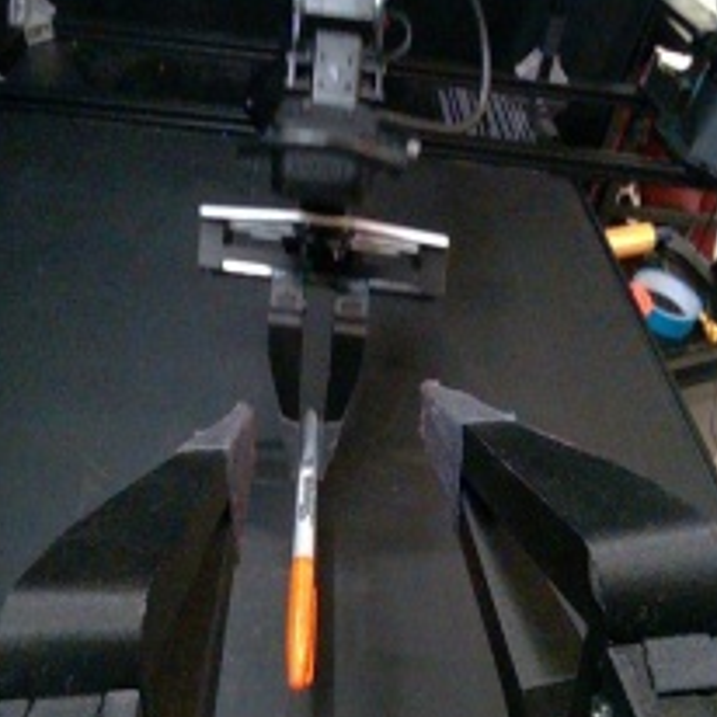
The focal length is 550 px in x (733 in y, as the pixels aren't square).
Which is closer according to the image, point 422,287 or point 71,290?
point 422,287

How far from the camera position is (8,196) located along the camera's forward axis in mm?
501

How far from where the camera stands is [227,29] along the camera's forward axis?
2.515ft

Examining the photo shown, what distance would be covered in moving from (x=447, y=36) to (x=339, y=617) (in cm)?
65.7

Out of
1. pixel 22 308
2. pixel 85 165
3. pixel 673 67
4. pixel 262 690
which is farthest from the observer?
pixel 673 67

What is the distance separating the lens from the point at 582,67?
791 millimetres

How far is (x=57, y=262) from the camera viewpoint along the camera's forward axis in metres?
0.460

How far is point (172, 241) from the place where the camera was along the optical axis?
49.4 centimetres

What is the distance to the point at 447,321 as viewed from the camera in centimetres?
48.7

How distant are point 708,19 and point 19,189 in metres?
1.009

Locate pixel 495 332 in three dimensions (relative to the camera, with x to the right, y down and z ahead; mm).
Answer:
(121, -18, 488)

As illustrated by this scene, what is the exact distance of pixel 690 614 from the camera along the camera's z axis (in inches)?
2.55

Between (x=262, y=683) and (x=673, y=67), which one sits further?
(x=673, y=67)

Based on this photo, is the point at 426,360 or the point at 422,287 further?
the point at 426,360

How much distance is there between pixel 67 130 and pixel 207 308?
0.277 metres

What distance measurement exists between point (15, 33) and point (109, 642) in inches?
33.02

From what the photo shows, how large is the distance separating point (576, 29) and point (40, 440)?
0.769 meters

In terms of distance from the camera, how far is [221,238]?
303 mm

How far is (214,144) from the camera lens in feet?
1.952

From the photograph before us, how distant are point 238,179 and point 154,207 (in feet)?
0.296

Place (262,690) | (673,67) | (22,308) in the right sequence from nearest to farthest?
1. (262,690)
2. (22,308)
3. (673,67)

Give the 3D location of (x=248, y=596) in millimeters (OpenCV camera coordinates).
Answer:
(-66, 108, 329)

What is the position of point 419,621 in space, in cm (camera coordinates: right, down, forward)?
(3.7, 12.0, 33.8)
